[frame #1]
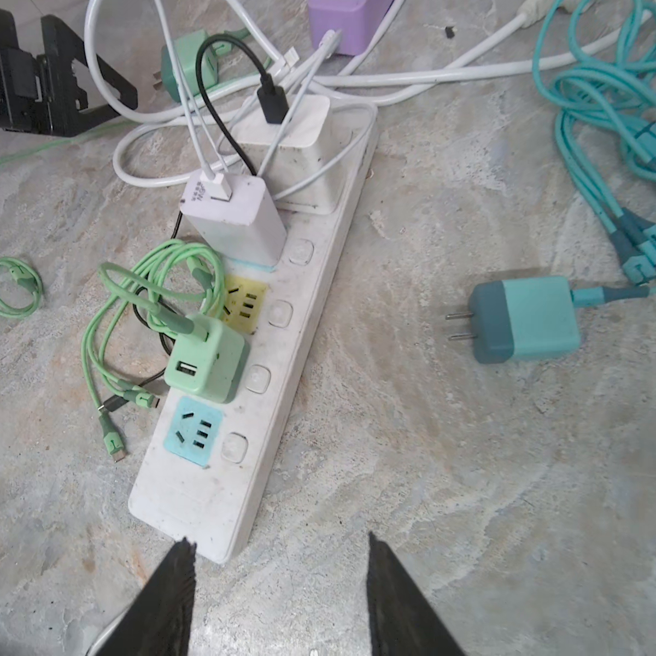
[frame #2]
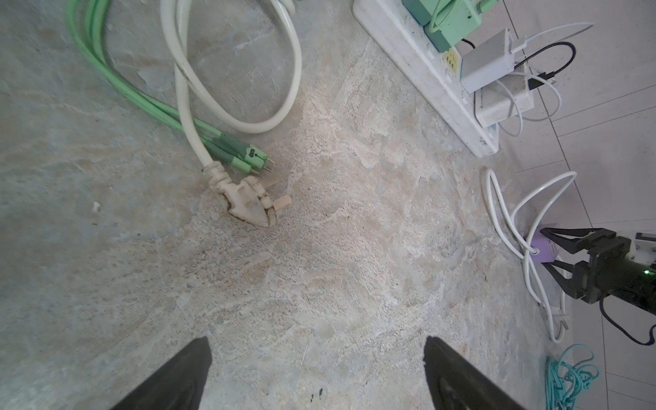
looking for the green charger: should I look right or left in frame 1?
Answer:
left
